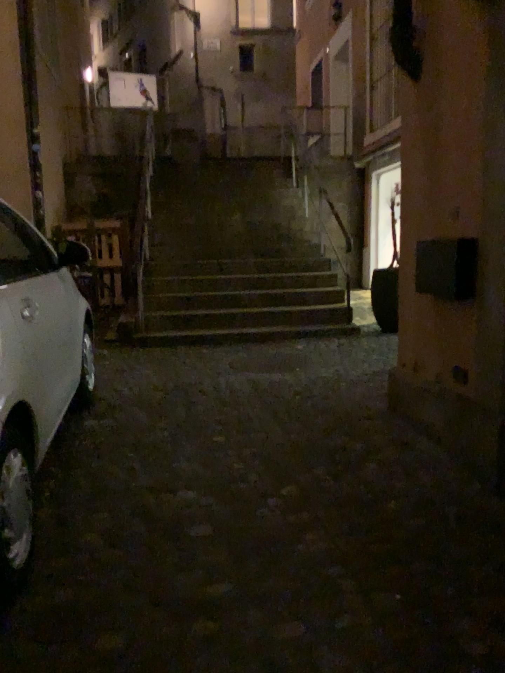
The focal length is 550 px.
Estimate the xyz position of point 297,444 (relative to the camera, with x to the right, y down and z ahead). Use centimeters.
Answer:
(25, 63, 304)

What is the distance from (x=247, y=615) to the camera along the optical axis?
1.77 m

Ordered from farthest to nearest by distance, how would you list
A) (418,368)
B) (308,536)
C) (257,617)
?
(418,368)
(308,536)
(257,617)

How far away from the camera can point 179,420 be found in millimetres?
3404

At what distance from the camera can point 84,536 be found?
2225 mm

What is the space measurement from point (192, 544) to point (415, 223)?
2.15m

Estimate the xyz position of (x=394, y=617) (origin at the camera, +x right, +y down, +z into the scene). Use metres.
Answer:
(0.45, 0.91, 1.75)

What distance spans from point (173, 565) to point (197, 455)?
0.93 meters

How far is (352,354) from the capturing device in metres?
4.79

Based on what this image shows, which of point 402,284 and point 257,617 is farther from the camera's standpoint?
point 402,284

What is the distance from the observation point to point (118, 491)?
8.47 ft

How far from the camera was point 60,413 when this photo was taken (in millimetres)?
2947

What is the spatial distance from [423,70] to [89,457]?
108 inches

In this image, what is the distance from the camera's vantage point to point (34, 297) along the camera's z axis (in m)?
2.41

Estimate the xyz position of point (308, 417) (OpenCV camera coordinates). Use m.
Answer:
(0.35, 0.55, 3.39)

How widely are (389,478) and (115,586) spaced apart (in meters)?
1.34

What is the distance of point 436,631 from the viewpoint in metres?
1.70

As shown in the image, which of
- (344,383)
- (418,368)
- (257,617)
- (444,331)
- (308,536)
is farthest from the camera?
(344,383)

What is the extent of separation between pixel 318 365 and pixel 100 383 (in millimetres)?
1724

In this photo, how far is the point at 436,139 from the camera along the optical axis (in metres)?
2.92

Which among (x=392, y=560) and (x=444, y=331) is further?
(x=444, y=331)

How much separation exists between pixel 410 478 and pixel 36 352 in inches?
70.5

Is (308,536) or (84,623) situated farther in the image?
(308,536)
